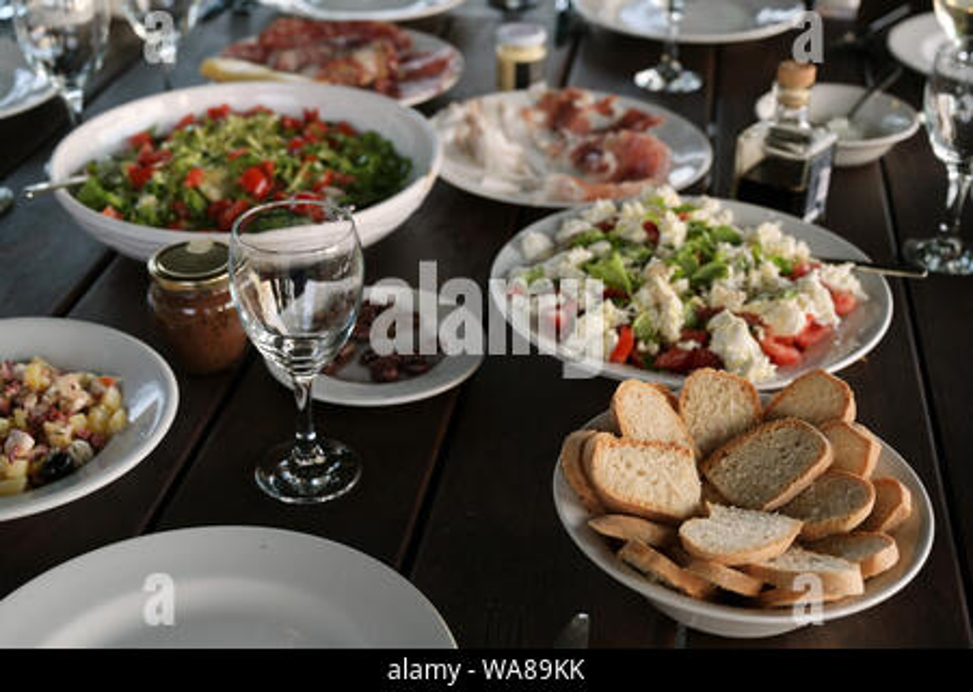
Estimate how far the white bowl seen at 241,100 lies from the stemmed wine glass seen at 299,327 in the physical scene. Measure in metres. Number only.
0.509
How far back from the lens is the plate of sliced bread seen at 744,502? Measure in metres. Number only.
0.940
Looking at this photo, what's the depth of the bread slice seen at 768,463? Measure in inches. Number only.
37.5
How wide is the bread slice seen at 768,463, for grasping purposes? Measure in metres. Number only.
0.045
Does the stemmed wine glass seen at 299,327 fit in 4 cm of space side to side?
nope
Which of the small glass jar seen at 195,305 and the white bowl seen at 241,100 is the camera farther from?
white bowl
